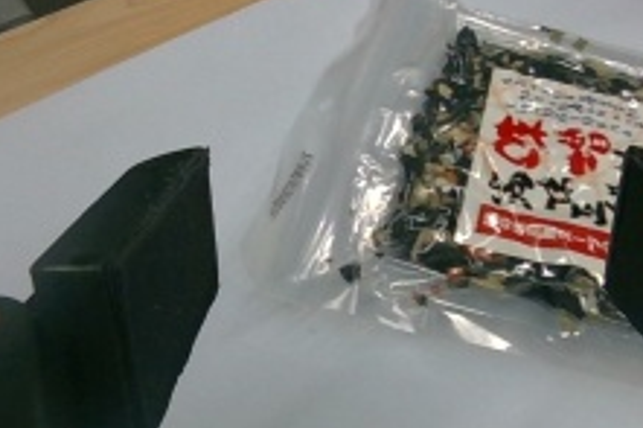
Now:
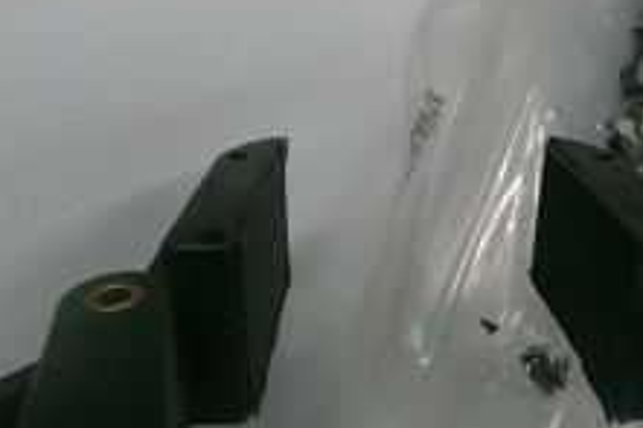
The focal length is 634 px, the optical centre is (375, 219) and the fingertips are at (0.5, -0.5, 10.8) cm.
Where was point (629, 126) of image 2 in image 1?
[411, 148]
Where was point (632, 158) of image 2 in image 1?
[412, 164]
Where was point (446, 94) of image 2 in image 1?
[312, 154]
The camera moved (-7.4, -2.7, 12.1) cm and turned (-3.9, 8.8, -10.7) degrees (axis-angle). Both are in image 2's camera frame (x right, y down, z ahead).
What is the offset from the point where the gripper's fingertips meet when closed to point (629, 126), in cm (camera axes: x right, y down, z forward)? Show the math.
In image 1: (411, 148)
Lens distortion: small
With the camera's turn undone = (411, 148) rotated by (3.9, -8.8, 10.7) degrees = (331, 103)
Shift in x = 331 - 629 = -298 px
Pixels from centre = 331 - 375 = -44 px
Depth = (focal length * move right - pixels from centre * move ahead) / shift = (634 * (-7.4) - (-44) * 12.1) / (-298) = (-4691.6 - (-532.4)) / (-298) = -4159.2 / (-298) = 14.0 cm
Right of the camera = (x - centre x) * depth / focal length = (629 - 375) * 14.0 / 634 = 5.6 cm
Down from the camera = (y - centre y) * depth / focal length = (126 - 219) * 14.0 / 634 = -2.1 cm
Offset = (right, down, depth) - fingertips = (5.6, -2.1, 14.0) - (0.5, -0.5, 10.8) = (5.1, -1.6, 3.2) cm
Between the fingers? no
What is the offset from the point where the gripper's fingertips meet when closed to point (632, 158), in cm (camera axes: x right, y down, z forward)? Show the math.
In image 1: (412, 164)
Lens distortion: small
With the camera's turn undone = (412, 164) rotated by (3.9, -8.8, 10.7) degrees = (329, 119)
Shift in x = 329 - 632 = -303 px
Pixels from centre = 329 - 375 = -46 px
Depth = (focal length * move right - pixels from centre * move ahead) / shift = (634 * (-7.4) - (-46) * 12.1) / (-303) = (-4691.6 - (-556.6)) / (-303) = -4135 / (-303) = 13.6 cm
Right of the camera = (x - centre x) * depth / focal length = (632 - 375) * 13.6 / 634 = 5.5 cm
Down from the camera = (y - centre y) * depth / focal length = (158 - 219) * 13.6 / 634 = -1.3 cm
Offset = (right, down, depth) - fingertips = (5.5, -1.3, 13.6) - (0.5, -0.5, 10.8) = (5.0, -0.8, 2.8) cm
Between the fingers? no
